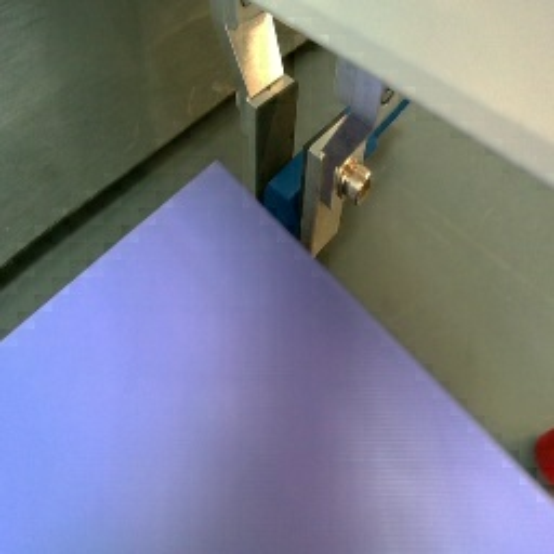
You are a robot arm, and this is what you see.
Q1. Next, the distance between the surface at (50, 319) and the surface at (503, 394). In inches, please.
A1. ~6.0 in.

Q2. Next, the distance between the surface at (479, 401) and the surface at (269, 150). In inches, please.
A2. ~4.3 in.

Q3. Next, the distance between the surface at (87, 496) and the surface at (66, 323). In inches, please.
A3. ~1.3 in.

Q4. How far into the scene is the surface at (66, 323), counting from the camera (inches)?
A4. ~3.3 in.

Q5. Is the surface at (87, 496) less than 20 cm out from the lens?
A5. Yes.

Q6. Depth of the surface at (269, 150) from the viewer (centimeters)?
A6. ~14.1 cm.

